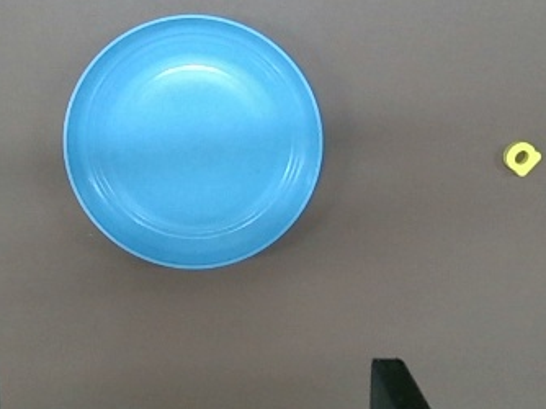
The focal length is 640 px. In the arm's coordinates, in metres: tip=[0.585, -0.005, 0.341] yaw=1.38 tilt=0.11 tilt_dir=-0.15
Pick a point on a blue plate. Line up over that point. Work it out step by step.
Blue plate: at (193, 125)
Going straight down, the gripper lands at: (210, 128)
Offset right in the image: about -0.014 m
Offset up in the image: about 0.002 m
Image right, in the arm's axes = (cos(yaw), sin(yaw)) = (cos(1.38), sin(1.38)) = (0.190, 0.982)
Image up, in the arm's axes = (-sin(yaw), cos(yaw)) = (-0.982, 0.190)
Move = offset right * image right + offset up * image up = -0.014 * (0.190, 0.982) + 0.002 * (-0.982, 0.190) = (-0.005, -0.013) m
New position = tip + move = (0.585, -0.005) + (-0.005, -0.013) = (0.580, -0.018) m
Distance to move = sqrt((-0.005)^2 + (-0.013)^2) = 0.014 m
Already lined up (within 0.02 m)? 0.014 < 0.02, so yes
